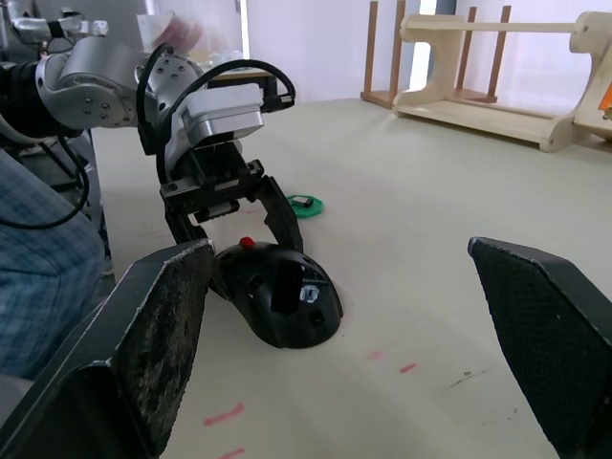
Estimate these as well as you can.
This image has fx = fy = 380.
Which sits further from the lens, the spot at (578, 319) or the spot at (220, 138)?
The spot at (220, 138), by depth.
is the spot at (117, 59) behind the spot at (347, 362) depth-wise
yes
Between the spot at (508, 336) and the spot at (430, 406), which is nearer the lens?
The nearer one is the spot at (508, 336).
What's the 3D distance the spot at (430, 406) to the spot at (220, 138)?
Looks like 19 centimetres.
Could you estimate how far the spot at (327, 245) is from the camera?
Around 32 centimetres.
how far is it the spot at (578, 319) to the spot at (327, 245)
25 centimetres or so.
Estimate the distance that separates the spot at (347, 362) and the spot at (117, 59).
roughly 28 centimetres
